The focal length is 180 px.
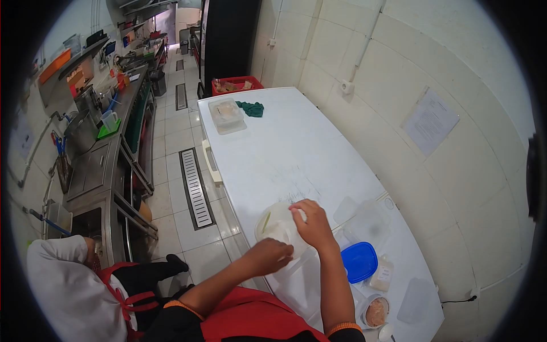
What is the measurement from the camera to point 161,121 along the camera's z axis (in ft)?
7.446

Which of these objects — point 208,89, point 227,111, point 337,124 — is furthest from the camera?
point 208,89

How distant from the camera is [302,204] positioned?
0.426 m

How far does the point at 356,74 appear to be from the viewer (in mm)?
886

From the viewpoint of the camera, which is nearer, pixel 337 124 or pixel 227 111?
pixel 227 111

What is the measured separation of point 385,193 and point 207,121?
1.130 m

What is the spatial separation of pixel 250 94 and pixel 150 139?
155.7cm

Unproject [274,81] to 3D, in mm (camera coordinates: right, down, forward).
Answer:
(13, -1049, 1703)

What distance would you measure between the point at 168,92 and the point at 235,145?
3190mm

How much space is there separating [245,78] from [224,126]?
5.776 ft

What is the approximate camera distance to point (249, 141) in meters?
0.900

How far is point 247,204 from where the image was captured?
0.728 m

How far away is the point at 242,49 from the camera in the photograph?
77.32 inches

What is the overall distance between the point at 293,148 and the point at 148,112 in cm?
236.3

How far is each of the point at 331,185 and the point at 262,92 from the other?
895 millimetres

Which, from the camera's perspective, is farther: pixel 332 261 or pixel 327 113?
pixel 327 113

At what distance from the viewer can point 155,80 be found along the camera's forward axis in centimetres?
247.5

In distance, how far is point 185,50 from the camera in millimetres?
4849

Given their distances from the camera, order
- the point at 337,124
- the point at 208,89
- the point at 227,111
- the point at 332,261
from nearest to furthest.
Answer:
the point at 332,261 < the point at 227,111 < the point at 337,124 < the point at 208,89

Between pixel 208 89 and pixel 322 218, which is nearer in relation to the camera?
pixel 322 218

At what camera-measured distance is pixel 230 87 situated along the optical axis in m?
2.084

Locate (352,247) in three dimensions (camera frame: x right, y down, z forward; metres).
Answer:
(0.309, 0.271, 0.595)

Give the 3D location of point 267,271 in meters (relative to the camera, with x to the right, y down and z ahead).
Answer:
(-0.015, 0.216, 0.363)
